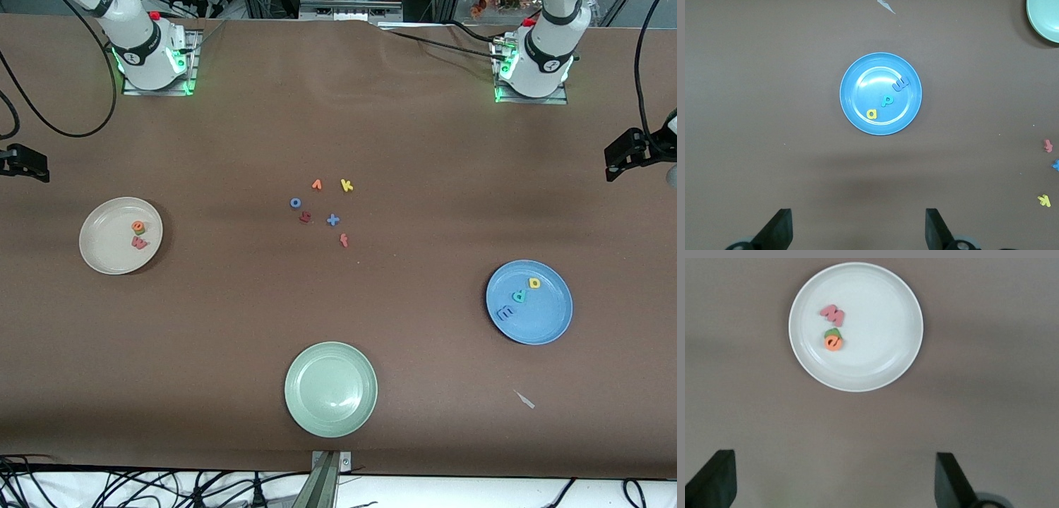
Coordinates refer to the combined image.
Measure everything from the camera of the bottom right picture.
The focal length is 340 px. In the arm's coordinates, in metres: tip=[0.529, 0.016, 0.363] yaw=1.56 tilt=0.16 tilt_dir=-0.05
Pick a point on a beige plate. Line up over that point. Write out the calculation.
Beige plate: at (885, 300)
Spot straight below the gripper: (852, 308)
Offset right in the image: about 0.050 m
Offset up in the image: about 0.012 m
Image right, in the arm's axes = (cos(yaw), sin(yaw)) = (cos(1.56), sin(1.56)) = (0.011, 1.000)
Image up, in the arm's axes = (-sin(yaw), cos(yaw)) = (-1.000, 0.011)
Move = offset right * image right + offset up * image up = 0.050 * (0.011, 1.000) + 0.012 * (-1.000, 0.011) = (-0.011, 0.050) m
Goal = tip + move = (0.529, 0.016) + (-0.011, 0.050) = (0.518, 0.066) m
Distance to move = sqrt((-0.011)^2 + 0.050^2) = 0.051 m
Lined up before moving (within 0.02 m)? 0.051 >= 0.02, so no
